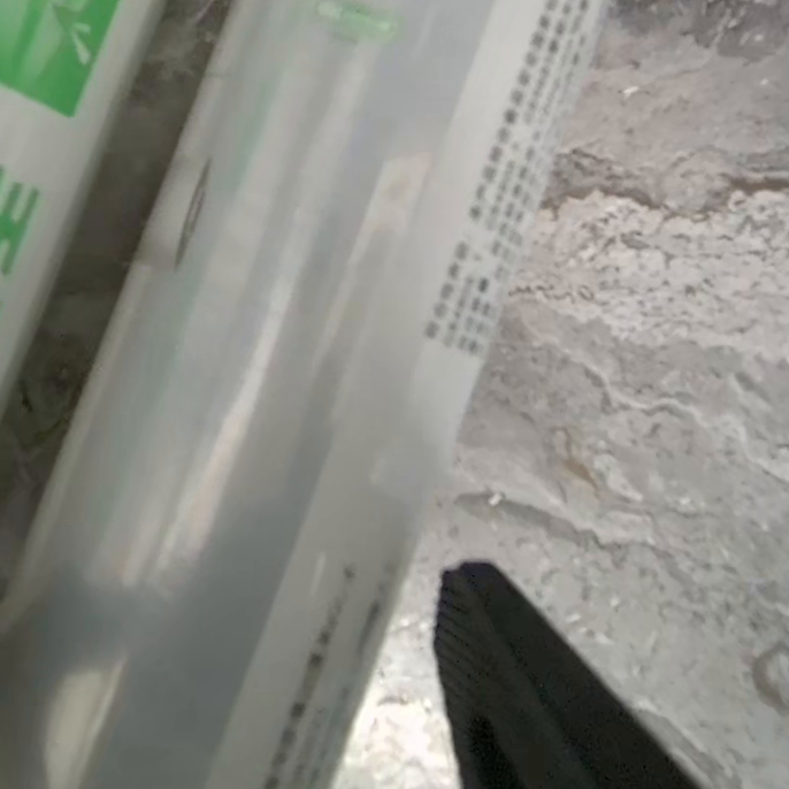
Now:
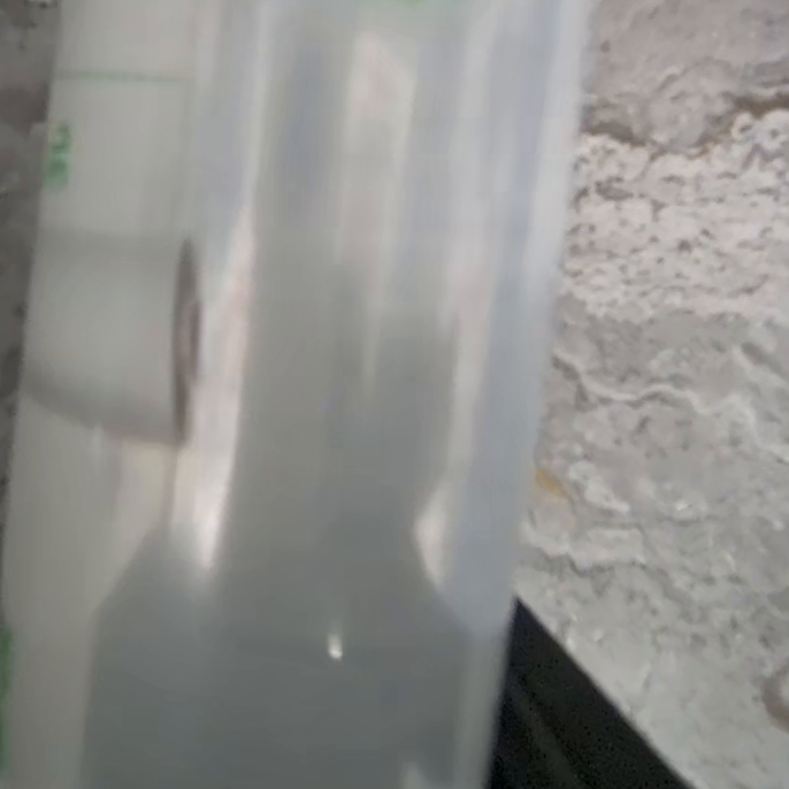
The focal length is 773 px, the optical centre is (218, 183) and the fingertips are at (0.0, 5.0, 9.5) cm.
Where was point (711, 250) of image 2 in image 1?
[711, 295]
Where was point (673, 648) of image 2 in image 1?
[676, 620]
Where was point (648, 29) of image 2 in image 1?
[663, 121]
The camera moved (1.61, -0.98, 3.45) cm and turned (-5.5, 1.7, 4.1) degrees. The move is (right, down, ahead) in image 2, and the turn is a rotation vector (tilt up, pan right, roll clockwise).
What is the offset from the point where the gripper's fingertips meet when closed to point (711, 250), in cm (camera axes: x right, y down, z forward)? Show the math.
In image 1: (711, 295)
Lens distortion: small
Without the rotation = (711, 295) rotated by (5.5, -1.7, -4.1) degrees = (680, 185)
Parallax in y = 185 - 250 = -65 px
Pixels from centre = 185 - 183 = 2 px
Depth = (focal length · move down - pixels from centre · move ahead) / parallax = (773 · (-0.98) - 2 · 3.45) / (-65) = (-757.54 - 6.9) / (-65) = -764.44 / (-65) = 11.8 cm
Right of the camera = (x - centre x) · depth / focal length = (711 - 218) · 11.8 / 773 = 7.5 cm
Down from the camera = (y - centre y) · depth / focal length = (250 - 183) · 11.8 / 773 = 1.0 cm
From the fingertips = (right, down, depth) - fingertips = (7.5, 1.0, 11.8) - (0.0, 5.0, 9.5) = (7.5, -4.0, 2.3) cm
Between the fingers? no
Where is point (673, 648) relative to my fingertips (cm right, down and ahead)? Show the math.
In image 1: (676, 620)
Lens distortion: small
Without the rotation = (676, 620) rotated by (5.5, -1.7, -4.1) degrees = (651, 490)
Parallax in y = 490 - 648 = -158 px
Pixels from centre = 490 - 183 = 307 px
Depth = (focal length · move down - pixels from centre · move ahead) / parallax = (773 · (-0.98) - 307 · 3.45) / (-158) = (-757.54 - 1059.15) / (-158) = -1816.69 / (-158) = 11.5 cm
Right of the camera ≈ 6.8 cm
Down from the camera ≈ 6.5 cm
From the fingertips = (right, down, depth) - fingertips = (6.8, 6.5, 11.5) - (0.0, 5.0, 9.5) = (6.8, 1.5, 2.0) cm
Between the fingers? no
